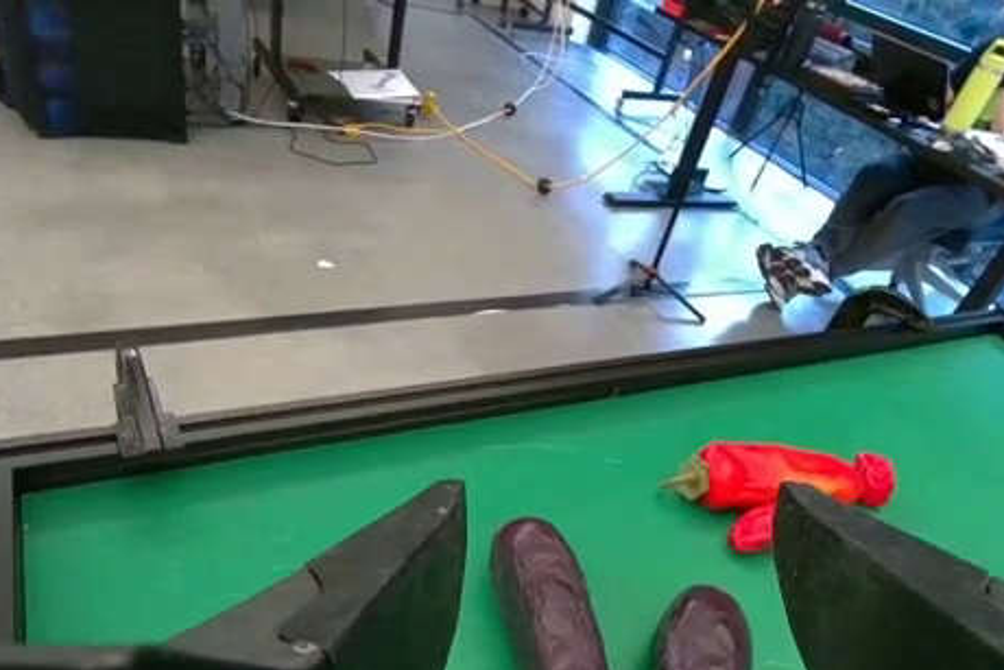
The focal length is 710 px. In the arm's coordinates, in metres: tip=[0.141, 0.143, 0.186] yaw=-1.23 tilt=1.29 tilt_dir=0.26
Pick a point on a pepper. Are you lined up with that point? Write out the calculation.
Pepper: at (736, 472)
Spot straight below the gripper: below the image
Gap right in the image ~ 0.147 m
Gap up in the image ~ 0.218 m
Image right, in the arm's axes = (cos(yaw), sin(yaw)) = (cos(-1.23), sin(-1.23)) = (0.334, -0.942)
Image up, in the arm's axes = (-sin(yaw), cos(yaw)) = (0.942, 0.334)
Move = gap right * image right + gap up * image up = 0.147 * (0.334, -0.942) + 0.218 * (0.942, 0.334) = (0.254, -0.066) m
Target = tip + move = (0.141, 0.143) + (0.254, -0.066) = (0.395, 0.077) m
Length of the move = sqrt(0.254**2 + (-0.066)**2) = 0.262 m
Lined up (within 0.02 m)? 0.262 >= 0.02, so no
